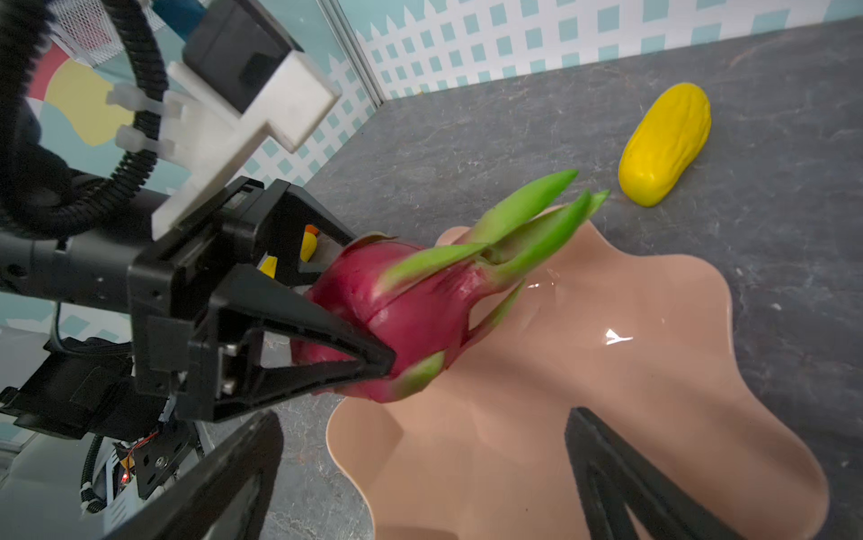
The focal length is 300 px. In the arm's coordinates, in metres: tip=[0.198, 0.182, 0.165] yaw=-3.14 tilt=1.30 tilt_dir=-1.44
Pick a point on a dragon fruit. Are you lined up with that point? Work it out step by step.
Dragon fruit: pixel (402, 289)
Going straight down, the gripper lands at: (519, 508)
Gap right in the image ≈ -0.013 m
Gap up in the image ≈ 0.063 m
Image right, in the arm's axes = (cos(yaw), sin(yaw)) = (cos(-3.14), sin(-3.14)) = (-1.000, -0.002)
Image up, in the arm's axes = (-sin(yaw), cos(yaw)) = (0.002, -1.000)
Move = gap right × image right + gap up × image up = -0.013 × (-1.000, -0.002) + 0.063 × (0.002, -1.000) = (0.013, -0.063) m
Goal = tip + move = (0.198, 0.182) + (0.013, -0.063) = (0.211, 0.119) m
Distance to move = √(0.013² + (-0.063)²) = 0.064 m
Lined up (within 0.02 m)? 0.064 ≥ 0.02, so no
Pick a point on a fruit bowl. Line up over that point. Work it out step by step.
Fruit bowl: pixel (612, 336)
Going straight down, the gripper lands at: (519, 508)
Gap right in the image ≈ 0.089 m
Gap up in the image ≈ 0.087 m
Image right, in the arm's axes = (cos(yaw), sin(yaw)) = (cos(-3.14), sin(-3.14)) = (-1.000, -0.002)
Image up, in the arm's axes = (-sin(yaw), cos(yaw)) = (0.002, -1.000)
Move = gap right × image right + gap up × image up = 0.089 × (-1.000, -0.002) + 0.087 × (0.002, -1.000) = (-0.089, -0.087) m
Goal = tip + move = (0.198, 0.182) + (-0.089, -0.087) = (0.109, 0.095) m
Distance to move = √((-0.089)² + (-0.087)²) = 0.124 m
Lined up already (within 0.02 m)? 0.124 ≥ 0.02, so no
